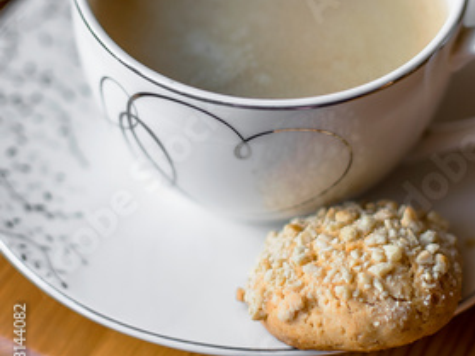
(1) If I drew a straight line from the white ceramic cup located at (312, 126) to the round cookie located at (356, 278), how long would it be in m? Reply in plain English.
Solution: 0.035 m or so.
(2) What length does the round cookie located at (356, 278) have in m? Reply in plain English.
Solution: Approximately 0.049 m.
